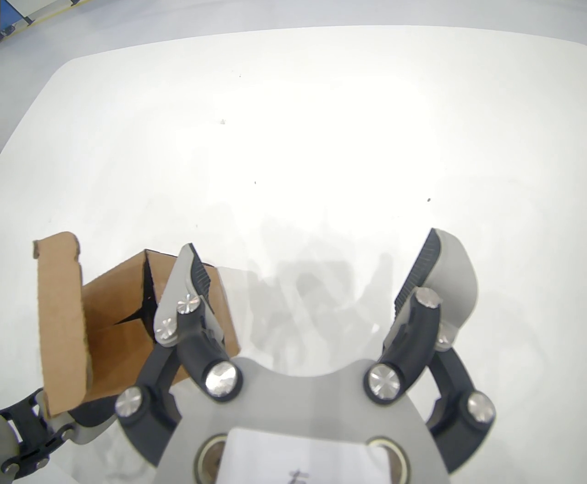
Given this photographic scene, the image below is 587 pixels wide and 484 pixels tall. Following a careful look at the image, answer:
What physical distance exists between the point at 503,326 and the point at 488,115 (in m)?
0.20

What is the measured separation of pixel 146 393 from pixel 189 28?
7.981 feet

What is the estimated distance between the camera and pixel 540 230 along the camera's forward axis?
0.567 feet

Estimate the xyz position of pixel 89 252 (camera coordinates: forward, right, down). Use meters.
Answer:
(0.247, -0.251, 0.024)

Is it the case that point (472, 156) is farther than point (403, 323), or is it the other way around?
point (472, 156)

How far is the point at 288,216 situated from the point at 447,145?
0.547 ft

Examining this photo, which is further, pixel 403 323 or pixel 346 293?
pixel 346 293

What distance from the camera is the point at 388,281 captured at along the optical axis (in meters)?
0.18

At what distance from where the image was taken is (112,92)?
347 millimetres

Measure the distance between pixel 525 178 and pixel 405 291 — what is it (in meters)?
0.19

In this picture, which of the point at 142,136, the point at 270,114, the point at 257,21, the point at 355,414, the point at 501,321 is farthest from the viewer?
the point at 257,21

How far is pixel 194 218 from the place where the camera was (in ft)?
0.77

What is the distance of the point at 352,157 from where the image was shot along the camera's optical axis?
0.22 meters

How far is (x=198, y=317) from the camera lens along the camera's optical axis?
7.7cm

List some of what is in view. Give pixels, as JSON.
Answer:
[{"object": "carton", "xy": [113, 311]}]

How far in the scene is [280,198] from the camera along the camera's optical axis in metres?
0.22

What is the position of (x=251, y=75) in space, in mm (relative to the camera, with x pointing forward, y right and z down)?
(292, -65, -212)

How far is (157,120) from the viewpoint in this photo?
299 mm
